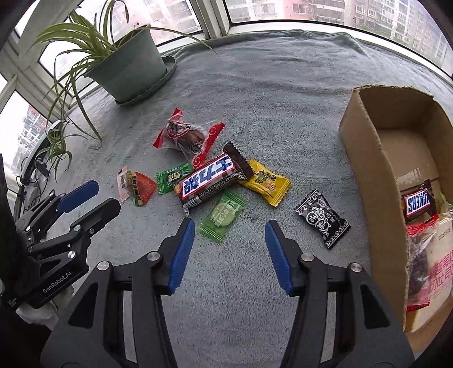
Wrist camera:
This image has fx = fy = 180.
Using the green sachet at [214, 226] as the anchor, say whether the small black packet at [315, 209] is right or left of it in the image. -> right
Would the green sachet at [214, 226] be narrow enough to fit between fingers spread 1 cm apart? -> no
